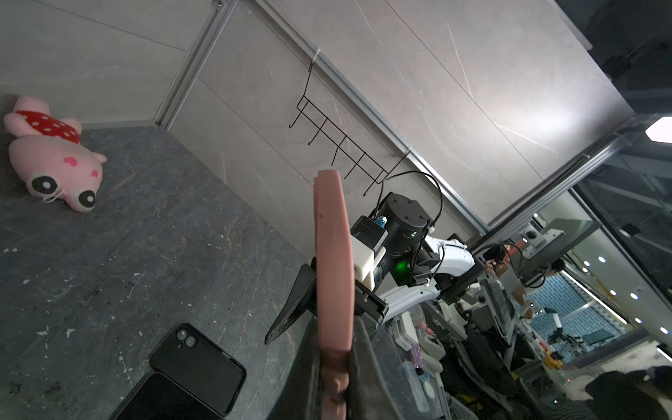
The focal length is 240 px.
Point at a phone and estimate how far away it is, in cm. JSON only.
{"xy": [190, 359], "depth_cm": 39.2}
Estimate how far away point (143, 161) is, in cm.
60.2
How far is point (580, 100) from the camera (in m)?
0.621
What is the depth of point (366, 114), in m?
0.687
